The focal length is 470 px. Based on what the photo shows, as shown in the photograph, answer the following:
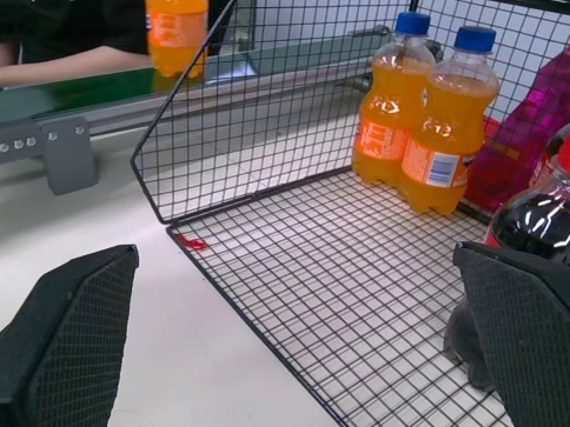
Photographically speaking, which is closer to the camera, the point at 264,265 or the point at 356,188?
the point at 264,265

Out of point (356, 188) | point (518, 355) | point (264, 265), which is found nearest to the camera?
point (518, 355)

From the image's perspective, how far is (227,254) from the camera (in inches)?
15.19

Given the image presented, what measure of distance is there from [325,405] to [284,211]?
0.210m

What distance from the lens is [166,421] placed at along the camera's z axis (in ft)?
0.850

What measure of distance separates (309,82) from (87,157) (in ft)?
0.973

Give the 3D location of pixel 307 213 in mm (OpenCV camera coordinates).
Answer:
(21, 0, 448)

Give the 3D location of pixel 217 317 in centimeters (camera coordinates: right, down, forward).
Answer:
(-4.9, 7.4, 32.7)

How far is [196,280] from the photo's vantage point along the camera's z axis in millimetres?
356

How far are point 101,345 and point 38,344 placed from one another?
0.017 metres

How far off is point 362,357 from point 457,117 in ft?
0.707

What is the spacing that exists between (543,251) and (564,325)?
19.5 cm

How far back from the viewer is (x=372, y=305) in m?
0.358

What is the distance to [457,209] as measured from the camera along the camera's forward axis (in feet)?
1.548

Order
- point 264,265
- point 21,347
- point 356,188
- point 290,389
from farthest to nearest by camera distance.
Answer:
point 356,188
point 264,265
point 290,389
point 21,347

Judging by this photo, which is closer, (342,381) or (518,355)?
(518,355)

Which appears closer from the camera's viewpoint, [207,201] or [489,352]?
[489,352]

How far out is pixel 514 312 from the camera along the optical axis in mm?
82

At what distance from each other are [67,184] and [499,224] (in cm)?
36.5

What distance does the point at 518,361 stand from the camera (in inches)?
3.17

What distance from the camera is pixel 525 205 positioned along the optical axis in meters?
0.254

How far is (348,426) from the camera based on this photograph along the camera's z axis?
26.5cm

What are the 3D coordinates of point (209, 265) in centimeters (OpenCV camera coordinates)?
(-6.1, 4.1, 36.8)
